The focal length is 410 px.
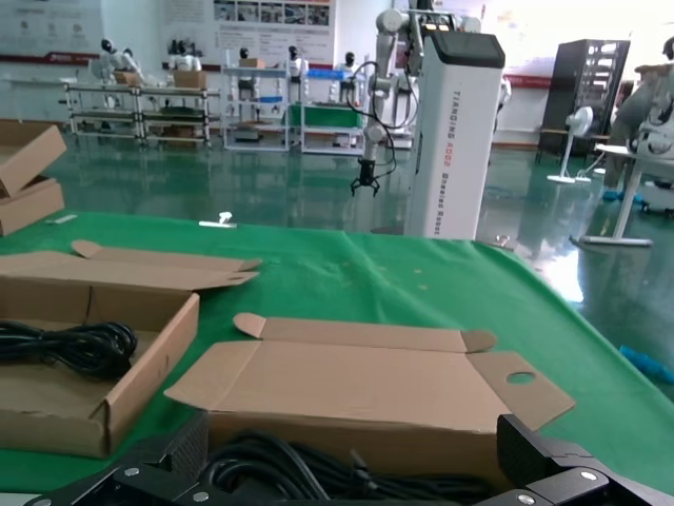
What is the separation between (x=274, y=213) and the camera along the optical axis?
310.5 centimetres

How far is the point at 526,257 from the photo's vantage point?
2537 mm

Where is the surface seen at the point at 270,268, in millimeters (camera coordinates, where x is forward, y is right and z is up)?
(652, -108, -21)

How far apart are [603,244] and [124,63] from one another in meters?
5.61

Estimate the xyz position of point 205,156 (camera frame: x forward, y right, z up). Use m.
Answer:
(4.896, -1.583, 1.166)

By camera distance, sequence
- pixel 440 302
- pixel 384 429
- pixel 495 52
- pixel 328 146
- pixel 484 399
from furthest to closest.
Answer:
1. pixel 328 146
2. pixel 495 52
3. pixel 440 302
4. pixel 484 399
5. pixel 384 429

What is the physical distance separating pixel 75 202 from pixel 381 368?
130.39 inches

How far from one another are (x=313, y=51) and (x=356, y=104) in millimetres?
921

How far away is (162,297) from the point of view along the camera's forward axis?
0.46m

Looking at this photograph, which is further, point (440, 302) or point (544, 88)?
point (544, 88)

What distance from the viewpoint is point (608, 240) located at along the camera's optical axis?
2.81 m

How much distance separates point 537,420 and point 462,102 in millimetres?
1422

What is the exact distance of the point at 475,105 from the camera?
60.05 inches

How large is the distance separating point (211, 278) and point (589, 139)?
5.95 metres

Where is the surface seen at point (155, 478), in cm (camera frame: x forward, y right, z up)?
(9.5, -4.3, -5.2)

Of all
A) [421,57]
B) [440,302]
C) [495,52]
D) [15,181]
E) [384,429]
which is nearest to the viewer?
[384,429]

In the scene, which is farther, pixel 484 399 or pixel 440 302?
pixel 440 302

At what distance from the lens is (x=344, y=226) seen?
2.96 meters

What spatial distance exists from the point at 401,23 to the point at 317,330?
1.74 metres

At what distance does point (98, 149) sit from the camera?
4.86m

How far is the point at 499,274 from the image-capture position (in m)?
0.69

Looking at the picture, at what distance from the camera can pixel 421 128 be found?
5.409 ft

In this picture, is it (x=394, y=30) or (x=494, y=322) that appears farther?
(x=394, y=30)
